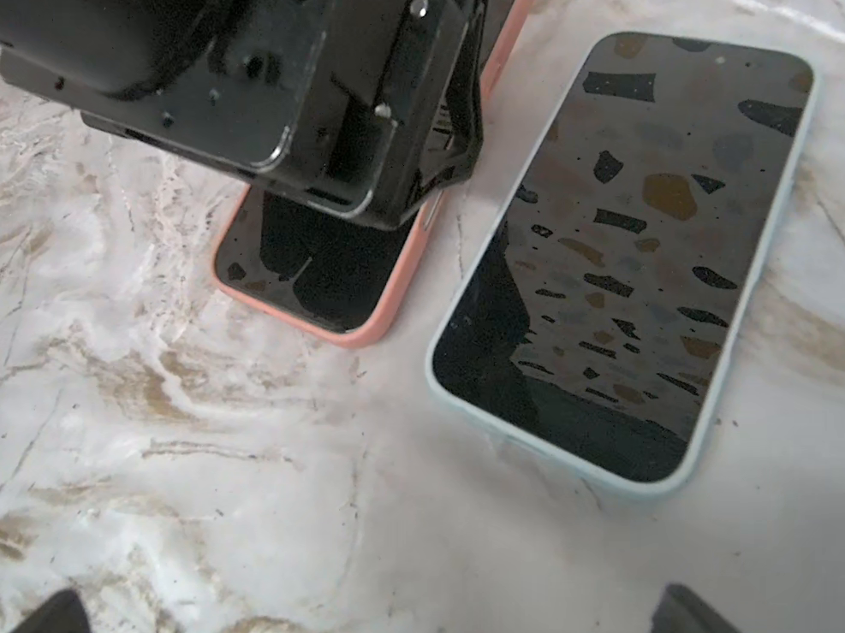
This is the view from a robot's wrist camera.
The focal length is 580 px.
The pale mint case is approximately 72 millimetres in width.
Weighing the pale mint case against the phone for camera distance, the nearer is the pale mint case.
